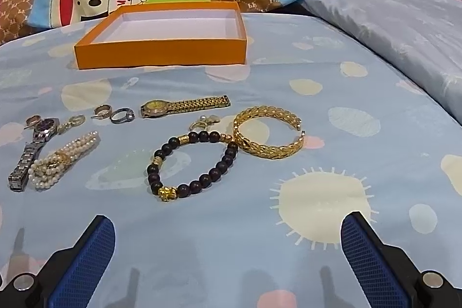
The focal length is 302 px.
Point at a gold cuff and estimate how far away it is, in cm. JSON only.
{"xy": [269, 134], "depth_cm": 23.7}
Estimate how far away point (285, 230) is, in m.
0.17
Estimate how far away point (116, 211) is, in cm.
17.4
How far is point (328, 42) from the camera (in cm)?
42.2
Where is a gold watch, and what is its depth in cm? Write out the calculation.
Position in the image: (185, 106)
Endpoints: (140, 110), (230, 100)
Apparent span = √((230 - 140)² + (110 - 100)²) = 91 px
Physical span ≈ 8.0 cm
Depth = focal length · physical span / apparent span = 302 · 8.0 / 91 = 26.5 cm
